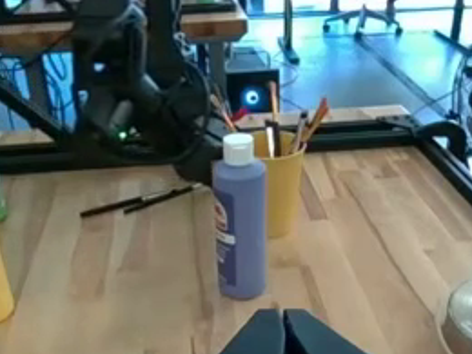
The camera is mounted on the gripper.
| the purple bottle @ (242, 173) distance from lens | 0.526 m |
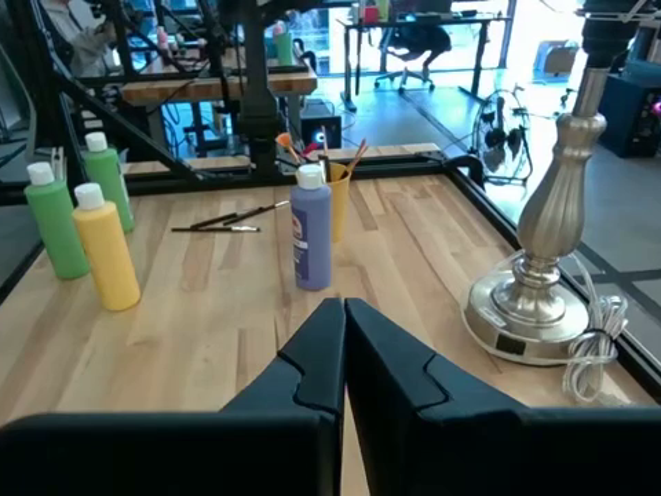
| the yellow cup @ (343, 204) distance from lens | 0.660 m |
